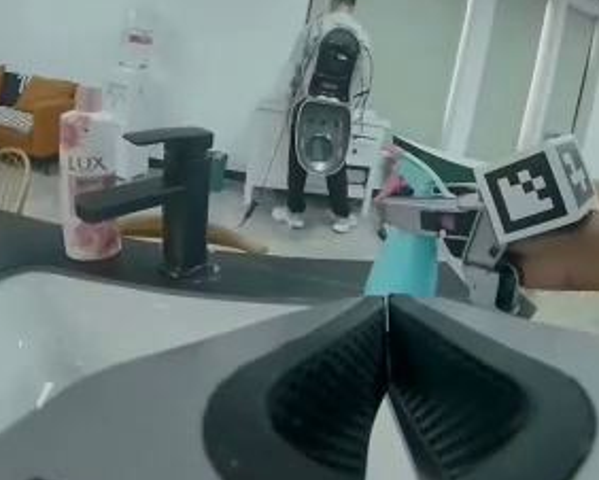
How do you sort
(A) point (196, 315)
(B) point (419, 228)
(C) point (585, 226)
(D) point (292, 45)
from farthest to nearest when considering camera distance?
(D) point (292, 45) > (A) point (196, 315) > (B) point (419, 228) > (C) point (585, 226)

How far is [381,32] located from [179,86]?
6.045 feet

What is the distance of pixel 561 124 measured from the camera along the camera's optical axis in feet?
9.106

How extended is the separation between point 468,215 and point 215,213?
2173 millimetres

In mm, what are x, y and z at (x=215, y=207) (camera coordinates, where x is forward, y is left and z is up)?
(2378, 608, 220)

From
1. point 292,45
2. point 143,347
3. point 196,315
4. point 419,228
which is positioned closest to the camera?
point 419,228

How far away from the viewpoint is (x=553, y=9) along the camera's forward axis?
2.028 metres

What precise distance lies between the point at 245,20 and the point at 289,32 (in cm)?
39.2

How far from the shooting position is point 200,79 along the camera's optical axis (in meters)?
2.473

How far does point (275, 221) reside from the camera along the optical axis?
233.2 centimetres

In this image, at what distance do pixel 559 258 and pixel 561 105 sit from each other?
3.954m

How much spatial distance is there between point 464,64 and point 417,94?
54.9 centimetres

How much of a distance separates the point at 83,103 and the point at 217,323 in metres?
0.294

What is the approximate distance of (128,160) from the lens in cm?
243.7

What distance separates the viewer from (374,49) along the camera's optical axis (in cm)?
241.8

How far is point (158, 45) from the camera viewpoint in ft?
7.590

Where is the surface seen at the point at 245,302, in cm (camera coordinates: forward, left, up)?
(41.8, 6.6, -7.7)

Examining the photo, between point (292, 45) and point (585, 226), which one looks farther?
point (292, 45)

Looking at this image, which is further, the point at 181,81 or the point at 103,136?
the point at 181,81

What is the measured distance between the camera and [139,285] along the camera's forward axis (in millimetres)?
407

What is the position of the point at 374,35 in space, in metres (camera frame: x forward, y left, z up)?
(2.350, -0.614, 1.776)

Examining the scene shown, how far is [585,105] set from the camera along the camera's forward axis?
2.570 metres
